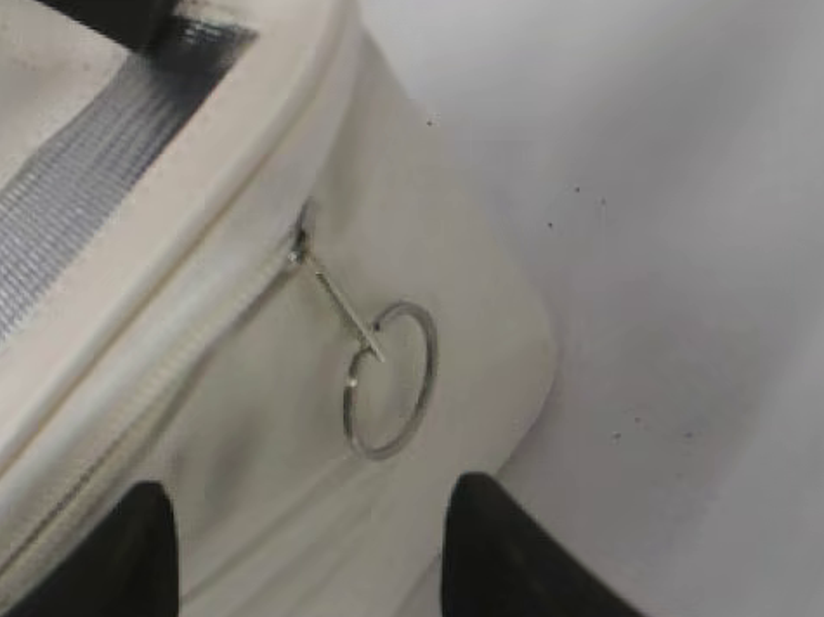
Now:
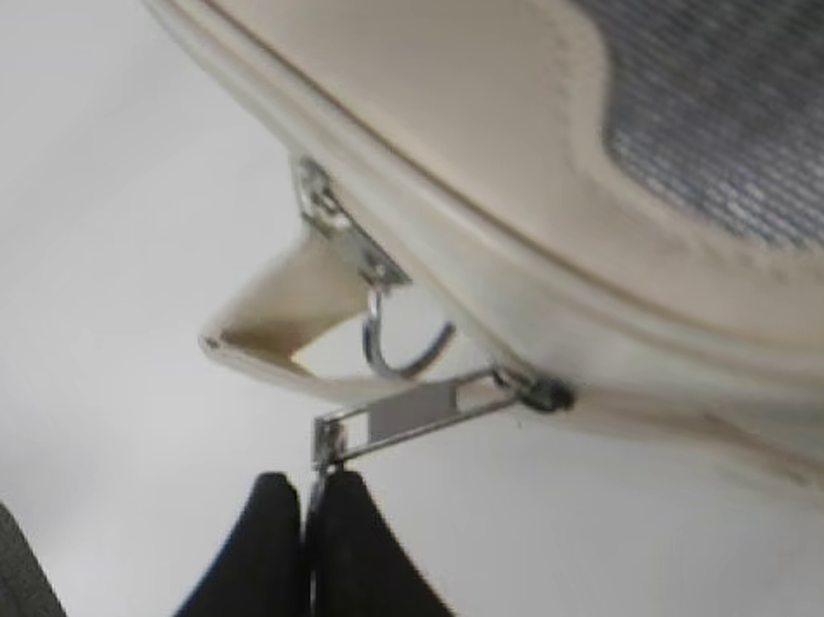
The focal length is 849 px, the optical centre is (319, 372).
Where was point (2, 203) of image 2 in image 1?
out of view
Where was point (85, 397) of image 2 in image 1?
out of view
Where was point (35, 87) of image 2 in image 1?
out of view
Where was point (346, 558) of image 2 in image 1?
on the gripper
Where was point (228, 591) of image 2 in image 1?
on the gripper
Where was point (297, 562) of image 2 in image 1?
on the gripper
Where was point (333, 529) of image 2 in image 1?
on the gripper
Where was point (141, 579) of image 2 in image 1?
out of view
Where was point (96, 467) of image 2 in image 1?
out of view
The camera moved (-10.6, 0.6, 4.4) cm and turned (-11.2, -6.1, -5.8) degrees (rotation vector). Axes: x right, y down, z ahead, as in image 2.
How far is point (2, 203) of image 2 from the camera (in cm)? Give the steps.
Match in image 1: out of view, so can't triangulate
Depth: about 36.9 cm
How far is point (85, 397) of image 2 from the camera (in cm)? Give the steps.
Match in image 1: out of view, so can't triangulate
Depth: about 31.7 cm
